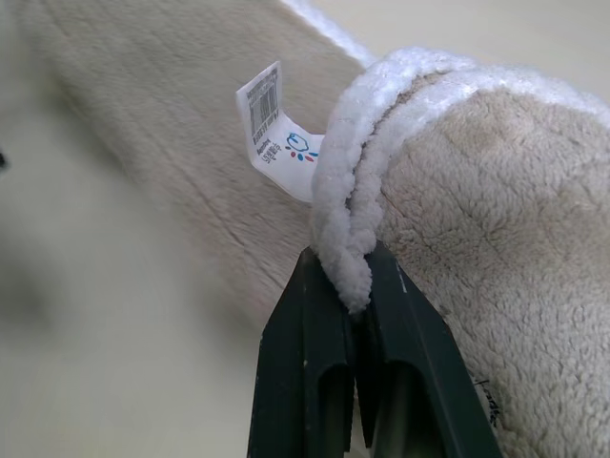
Between pixel (259, 405) and pixel (289, 158), how much farther out is the latter, in centimeters? Answer in JSON.
Answer: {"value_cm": 5.7}
What depth does the camera see the small white label @ (275, 133) at, in centimeters? Answer in JSON.
Answer: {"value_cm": 11.8}
What's the distance from my viewpoint to pixel (562, 340), in centimeters? Answer in JSON.
Answer: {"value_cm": 7.5}
Which has more distance from the camera: pixel (384, 112) or pixel (212, 241)? Answer in JSON.
Answer: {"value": "pixel (212, 241)"}
Tell me the distance between the small white label @ (275, 133) and pixel (259, 405). Report lengths in centimeters. Answer in JSON.
Answer: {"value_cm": 8.4}
